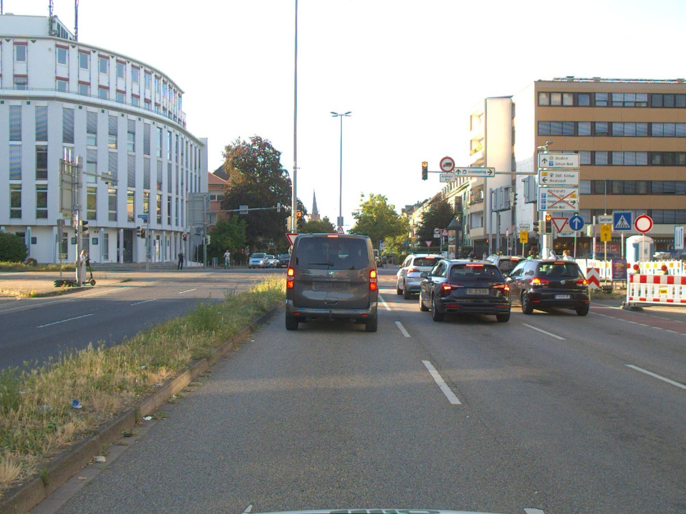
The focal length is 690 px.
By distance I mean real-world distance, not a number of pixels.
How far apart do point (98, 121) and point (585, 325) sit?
64272mm

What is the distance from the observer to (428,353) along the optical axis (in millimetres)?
11029

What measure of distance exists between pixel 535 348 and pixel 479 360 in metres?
1.81

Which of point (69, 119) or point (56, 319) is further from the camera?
point (69, 119)

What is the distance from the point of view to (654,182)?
7044cm

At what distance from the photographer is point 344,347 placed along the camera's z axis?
38.0 feet

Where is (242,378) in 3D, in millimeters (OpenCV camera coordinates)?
(-1231, 1419, 8529)

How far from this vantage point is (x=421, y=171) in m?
32.8

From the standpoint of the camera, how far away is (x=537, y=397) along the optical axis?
768 cm

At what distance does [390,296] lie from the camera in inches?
1011

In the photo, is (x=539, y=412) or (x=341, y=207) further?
(x=341, y=207)

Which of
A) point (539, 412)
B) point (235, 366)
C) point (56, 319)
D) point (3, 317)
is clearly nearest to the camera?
point (539, 412)

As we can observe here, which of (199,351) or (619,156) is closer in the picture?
(199,351)

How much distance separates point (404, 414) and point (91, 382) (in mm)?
3034

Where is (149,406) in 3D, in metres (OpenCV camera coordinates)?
(-1.81, 1.34, 6.49)

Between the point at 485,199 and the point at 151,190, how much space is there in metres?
37.1

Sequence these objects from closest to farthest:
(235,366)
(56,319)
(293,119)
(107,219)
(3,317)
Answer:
(235,366) < (56,319) < (3,317) < (293,119) < (107,219)

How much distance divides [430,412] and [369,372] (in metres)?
2.36

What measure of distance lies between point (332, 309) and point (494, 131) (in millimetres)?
67687

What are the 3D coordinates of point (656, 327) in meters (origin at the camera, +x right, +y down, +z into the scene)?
(7.19, 1.53, 15.83)

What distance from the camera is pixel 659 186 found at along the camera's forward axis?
70.4 metres

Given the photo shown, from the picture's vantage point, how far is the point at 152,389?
22.9ft

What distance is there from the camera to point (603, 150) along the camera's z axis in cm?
7009
